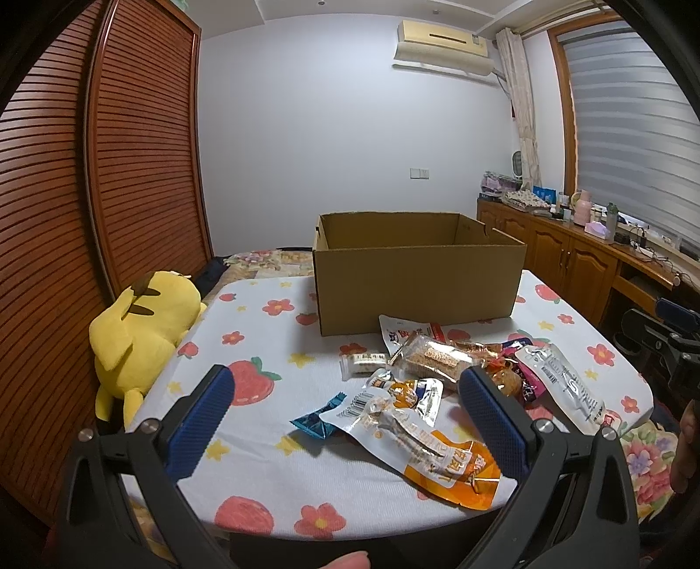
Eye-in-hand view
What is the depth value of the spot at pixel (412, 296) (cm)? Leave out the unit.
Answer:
34
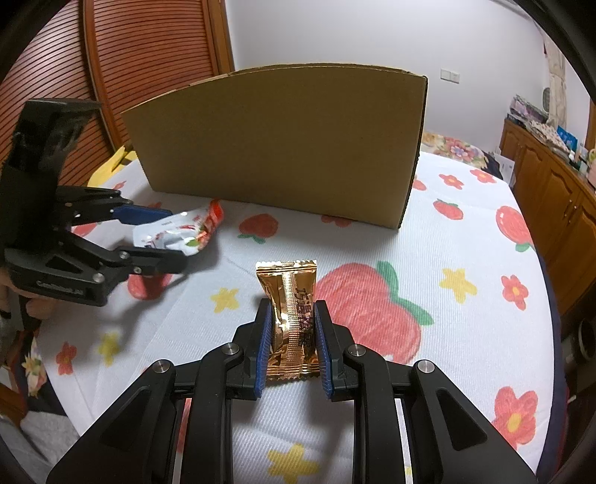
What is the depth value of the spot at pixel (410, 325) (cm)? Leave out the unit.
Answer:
12
